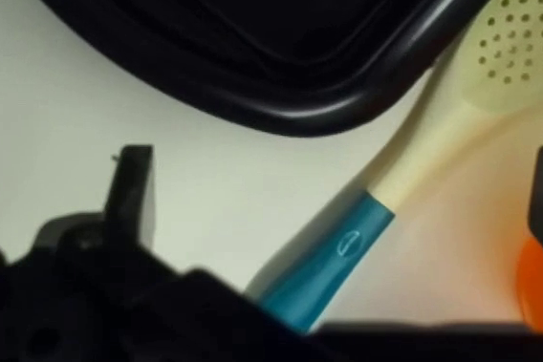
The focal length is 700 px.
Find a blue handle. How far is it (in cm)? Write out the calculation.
Position in the image: (297, 297)
Edges: (311, 247), (347, 275)
Apparent size = sqrt((347 - 311)^2 + (275 - 247)^2) = 46 px
Actual size: about 1.4 cm
Distance from the camera = focal length * actual size / apparent size = 700 * 1.4 / 46 = 21.3 cm
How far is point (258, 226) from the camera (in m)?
0.235
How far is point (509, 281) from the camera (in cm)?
23.2
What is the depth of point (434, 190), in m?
0.227
